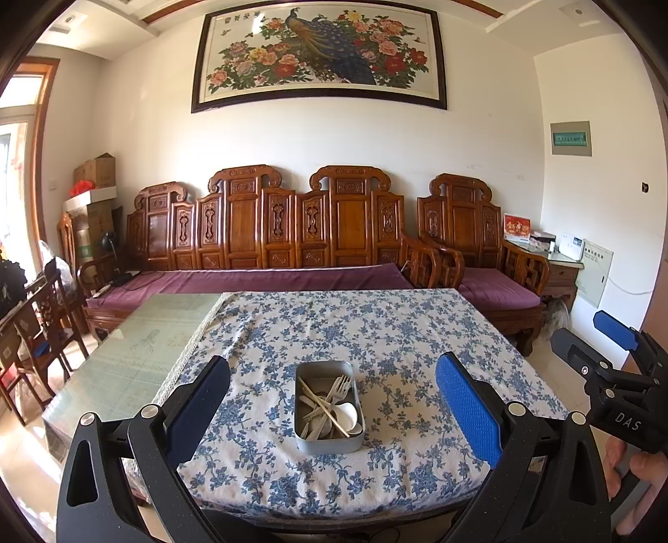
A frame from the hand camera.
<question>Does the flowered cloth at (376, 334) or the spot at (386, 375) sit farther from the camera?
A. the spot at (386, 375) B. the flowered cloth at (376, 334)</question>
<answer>B</answer>
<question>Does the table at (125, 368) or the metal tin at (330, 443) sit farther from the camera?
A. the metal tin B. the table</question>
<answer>B</answer>
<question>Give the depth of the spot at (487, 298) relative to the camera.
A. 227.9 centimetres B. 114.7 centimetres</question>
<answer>B</answer>
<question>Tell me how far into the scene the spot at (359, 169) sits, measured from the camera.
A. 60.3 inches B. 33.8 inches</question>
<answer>A</answer>
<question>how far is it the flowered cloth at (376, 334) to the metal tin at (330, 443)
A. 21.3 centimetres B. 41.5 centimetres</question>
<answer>B</answer>
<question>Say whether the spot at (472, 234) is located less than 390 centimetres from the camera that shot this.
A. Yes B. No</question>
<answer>A</answer>
